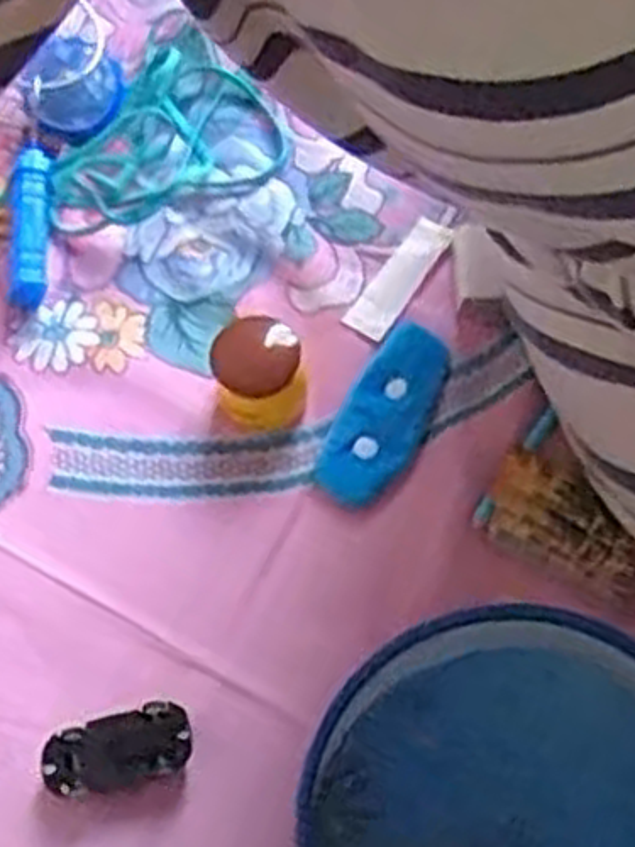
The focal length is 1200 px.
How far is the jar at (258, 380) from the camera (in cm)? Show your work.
Opposite edges: (258, 315), (258, 432)
Physical size ≈ 6.1 cm
Size in pixels = 432 − 315 = 117 px
Depth = focal length × physical size / size in pixels = 1200 × 6.1 / 117 = 62.6 cm
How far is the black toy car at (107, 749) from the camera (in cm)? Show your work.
Opposite edges: (40, 774), (192, 729)
Physical size ≈ 7.3 cm
Size in pixels = √((192 − 40)² + (774 − 729)²) = 159 px
Depth = focal length × physical size / size in pixels = 1200 × 7.3 / 159 = 55.1 cm
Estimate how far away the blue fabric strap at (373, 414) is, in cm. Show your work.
Opposite edges: (434, 333), (337, 502)
Physical size ≈ 10.3 cm
Size in pixels = √((434 − 337)² + (502 − 333)²) = 195 px
Depth = focal length × physical size / size in pixels = 1200 × 10.3 / 195 = 63.4 cm
